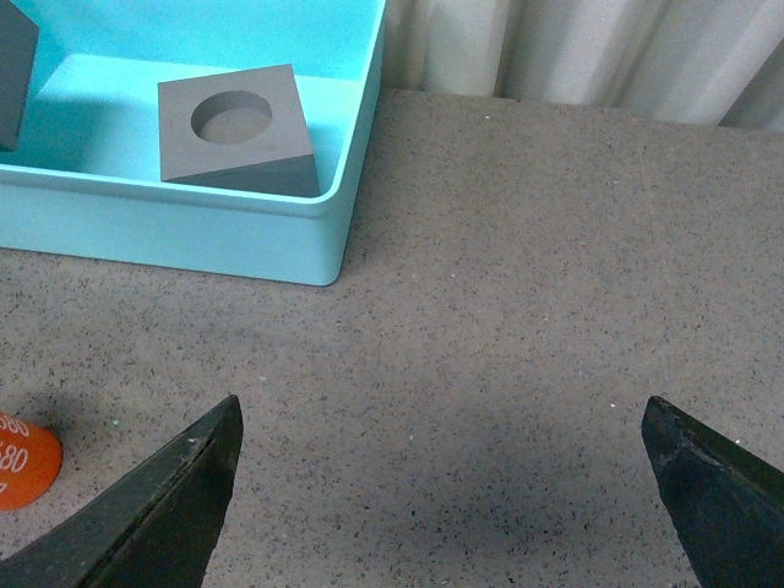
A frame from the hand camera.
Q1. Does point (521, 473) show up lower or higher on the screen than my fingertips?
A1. Lower.

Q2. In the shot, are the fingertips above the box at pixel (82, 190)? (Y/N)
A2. N.

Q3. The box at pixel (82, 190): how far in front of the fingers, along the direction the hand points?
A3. Around 182 millimetres.

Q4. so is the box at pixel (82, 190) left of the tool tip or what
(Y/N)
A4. Y.

